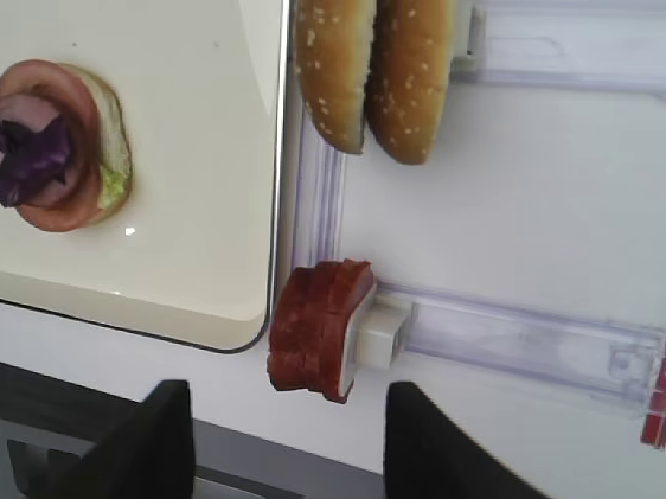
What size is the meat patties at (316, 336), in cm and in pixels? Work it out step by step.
True size ≈ 6.1 cm
Edge pixels: (302, 389), (337, 261)
Apparent size = √((337 - 302)² + (389 - 261)²) = 133 px
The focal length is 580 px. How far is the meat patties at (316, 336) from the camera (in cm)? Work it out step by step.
Distance = focal length × true size / apparent size = 580 × 6.1 / 133 = 26.6 cm
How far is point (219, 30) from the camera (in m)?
0.294
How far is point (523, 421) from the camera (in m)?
0.285
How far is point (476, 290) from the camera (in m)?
0.278
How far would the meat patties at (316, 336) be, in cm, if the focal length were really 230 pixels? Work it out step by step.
Distance = focal length × true size / apparent size = 230 × 6.1 / 133 = 10.5 cm
